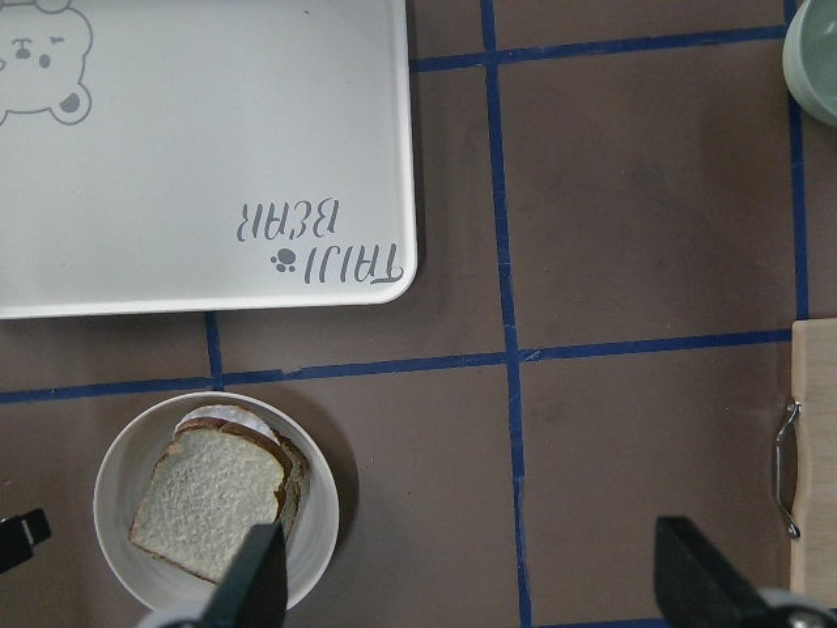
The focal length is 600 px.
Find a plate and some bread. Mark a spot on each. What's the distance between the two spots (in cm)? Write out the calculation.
Plate: at (152, 581), depth ≈ 50.5 cm
Bread: at (225, 478), depth ≈ 46.7 cm
Gap in the image plane ≈ 12.3 cm
Depth gap = 50.5 - 46.7 = 3.8 cm
Straight-line distance = √(gap in the image plane² + depth gap²) = √(12.3² + 3.8²) = 12.9 cm
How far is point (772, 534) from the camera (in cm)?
50.4
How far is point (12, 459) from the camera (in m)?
0.512
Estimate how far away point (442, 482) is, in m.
0.505
